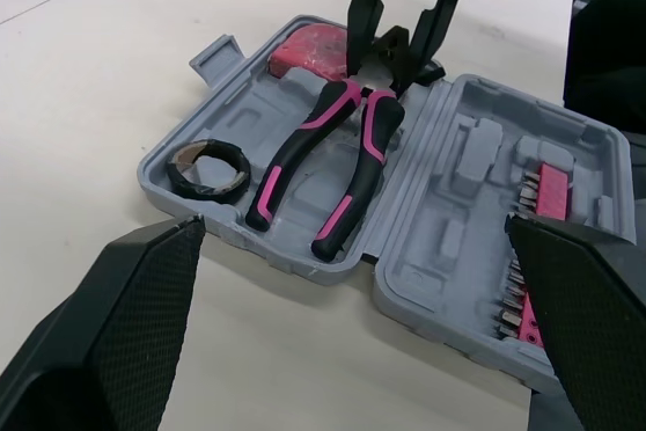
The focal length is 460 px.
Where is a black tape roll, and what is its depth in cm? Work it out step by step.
Position in the image: (226, 152)
Edge pixels: (167, 164), (249, 175)
Size in the image = sqrt((249 - 167)**2 + (175 - 164)**2) = 83 px
Physical size ~ 4.3 cm
Distance = focal length * physical size / size in the image = 460 * 4.3 / 83 = 23.8 cm
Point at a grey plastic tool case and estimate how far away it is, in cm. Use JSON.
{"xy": [465, 144], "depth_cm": 27.8}
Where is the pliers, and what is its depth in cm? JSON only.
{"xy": [339, 100], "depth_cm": 25.5}
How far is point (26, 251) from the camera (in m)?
0.212
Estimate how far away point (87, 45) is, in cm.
32.2
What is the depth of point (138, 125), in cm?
27.5
